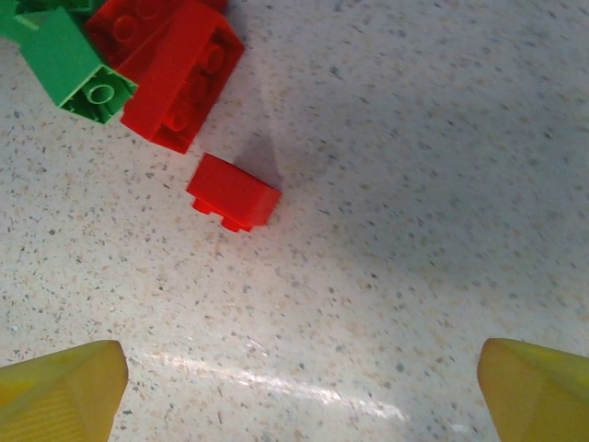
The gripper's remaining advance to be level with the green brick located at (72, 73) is 0.113 meters.
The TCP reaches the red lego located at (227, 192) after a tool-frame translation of 0.030 meters to the left, 0.017 meters up and 0.074 meters forward.
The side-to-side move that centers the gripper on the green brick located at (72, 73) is 0.107 meters to the left.
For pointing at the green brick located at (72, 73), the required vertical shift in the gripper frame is up.
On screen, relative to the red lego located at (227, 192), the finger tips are lower.
